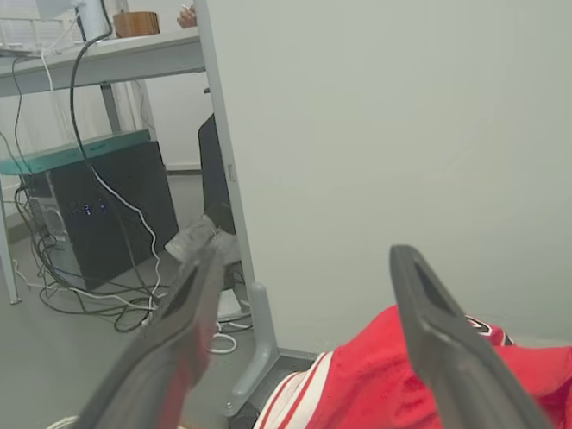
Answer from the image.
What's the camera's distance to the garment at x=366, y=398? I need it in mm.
The camera is 242 mm from the garment at x=366, y=398.

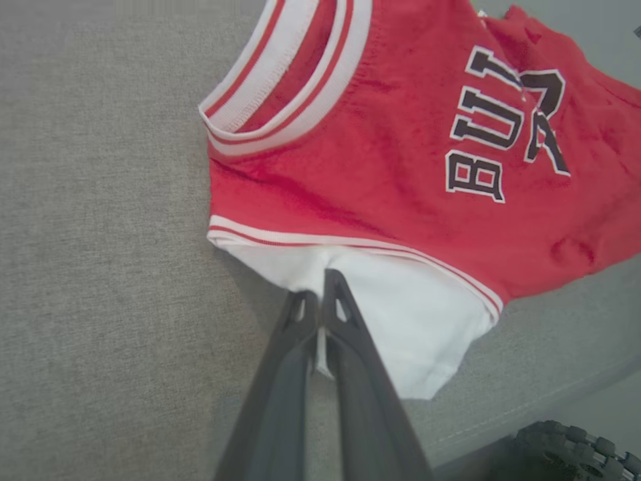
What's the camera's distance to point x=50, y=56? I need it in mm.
The camera is 186 mm from point x=50, y=56.

